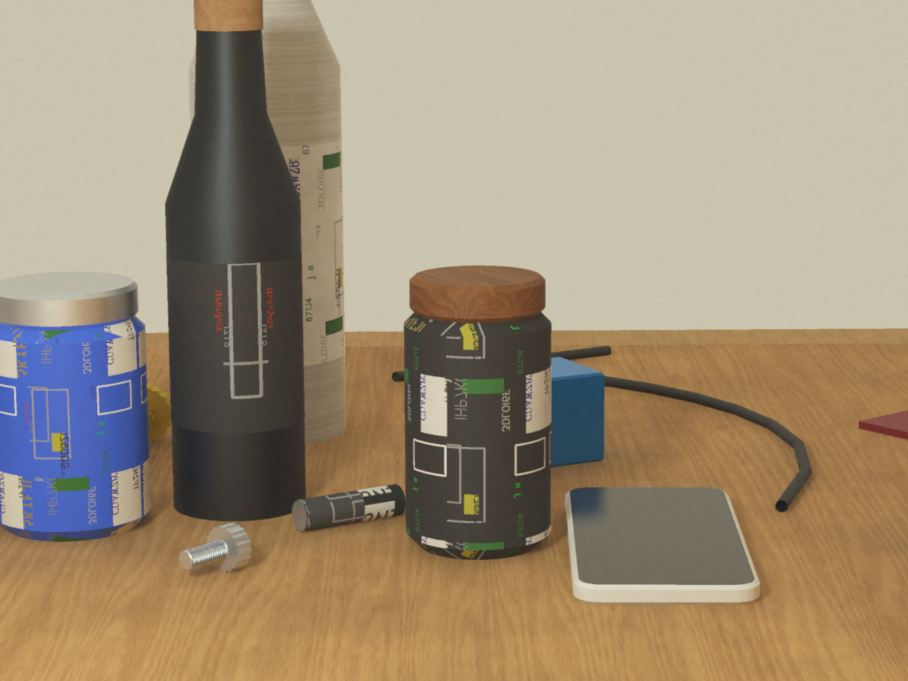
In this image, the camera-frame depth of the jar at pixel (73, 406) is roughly 39 inches.
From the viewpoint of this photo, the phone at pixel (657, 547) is 38 inches away.
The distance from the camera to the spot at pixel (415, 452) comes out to 38 inches.
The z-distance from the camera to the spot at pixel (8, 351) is 39 inches.
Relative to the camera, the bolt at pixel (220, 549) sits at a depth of 38 inches.
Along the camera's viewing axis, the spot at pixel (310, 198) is 45 inches out.
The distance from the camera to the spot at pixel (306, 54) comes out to 45 inches.
